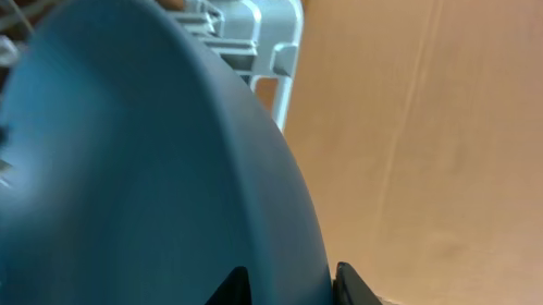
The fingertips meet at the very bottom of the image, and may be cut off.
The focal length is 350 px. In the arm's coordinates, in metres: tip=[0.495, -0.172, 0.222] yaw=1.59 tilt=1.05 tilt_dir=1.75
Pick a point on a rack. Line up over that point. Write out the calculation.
Rack: pixel (264, 20)
Where the gripper would land: (7, 188)
Error right in the image ~ 0.227 m
Error up in the image ~ 0.096 m
Image right, in the arm's axes = (cos(yaw), sin(yaw)) = (cos(1.59), sin(1.59)) = (-0.019, 1.000)
Image up, in the arm's axes = (-sin(yaw), cos(yaw)) = (-1.000, -0.019)
Move = error right * image right + error up * image up = 0.227 * (-0.019, 1.000) + 0.096 * (-1.000, -0.019) = (-0.100, 0.225) m
New position = tip + move = (0.495, -0.172) + (-0.100, 0.225) = (0.395, 0.053) m
Distance to move = sqrt((-0.100)**2 + 0.225**2) = 0.246 m
Lined up already (within 0.02 m)? 0.246 >= 0.02, so no
